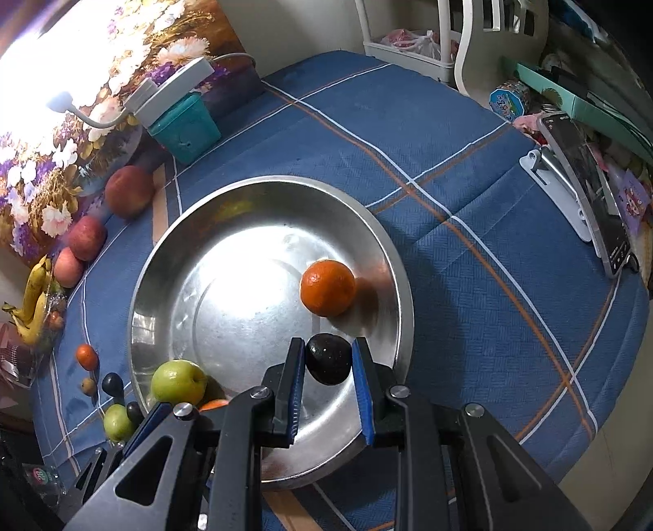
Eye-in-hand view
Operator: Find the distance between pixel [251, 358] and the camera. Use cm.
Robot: I'd estimate 18cm.
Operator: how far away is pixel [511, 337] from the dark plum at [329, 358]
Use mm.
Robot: Somewhere around 130mm.
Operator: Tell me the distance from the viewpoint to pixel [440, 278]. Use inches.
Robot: Its depth is about 6in.
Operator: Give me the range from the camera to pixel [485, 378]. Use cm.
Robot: Estimated at 13cm.
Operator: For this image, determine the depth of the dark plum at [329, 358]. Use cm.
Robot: Its depth is about 11cm.
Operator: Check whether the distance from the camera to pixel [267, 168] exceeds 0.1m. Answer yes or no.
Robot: Yes
